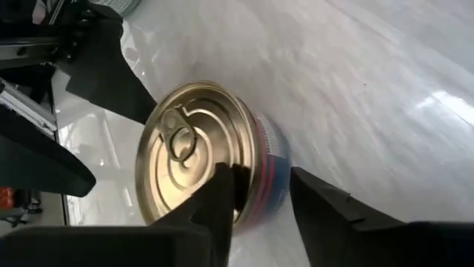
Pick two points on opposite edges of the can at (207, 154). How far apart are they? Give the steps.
Actual span: about 9.0 cm
Edge pixels: (139, 148), (289, 163)
Span in pixels = sqrt((289 - 139)^2 + (163 - 148)^2) = 151 px
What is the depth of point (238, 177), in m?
0.104
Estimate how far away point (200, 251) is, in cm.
5.0
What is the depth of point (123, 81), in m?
0.159
